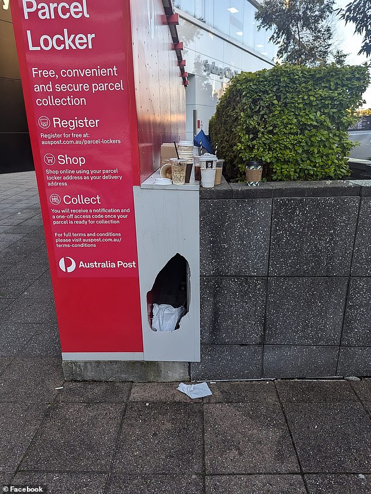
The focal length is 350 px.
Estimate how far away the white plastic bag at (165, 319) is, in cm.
307.2
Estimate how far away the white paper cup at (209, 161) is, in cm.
264.5
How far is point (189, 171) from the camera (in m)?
2.714
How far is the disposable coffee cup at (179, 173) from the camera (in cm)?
263.5
